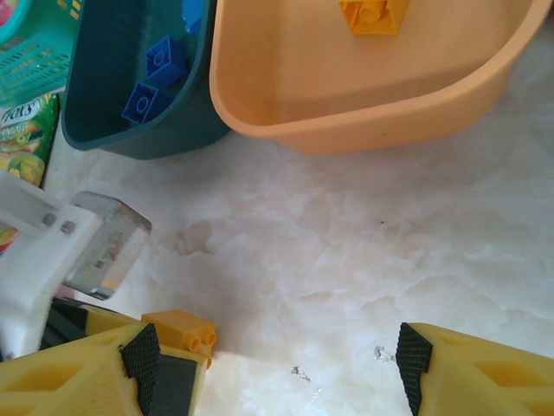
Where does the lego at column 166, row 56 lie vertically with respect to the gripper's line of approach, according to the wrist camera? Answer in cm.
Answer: 6.5 up
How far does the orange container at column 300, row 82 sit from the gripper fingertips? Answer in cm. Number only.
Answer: 19.9
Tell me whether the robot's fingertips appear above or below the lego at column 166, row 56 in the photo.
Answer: below
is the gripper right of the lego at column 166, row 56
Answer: yes
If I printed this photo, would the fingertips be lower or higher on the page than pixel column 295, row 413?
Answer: higher
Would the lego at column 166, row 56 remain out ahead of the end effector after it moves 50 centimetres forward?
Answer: no
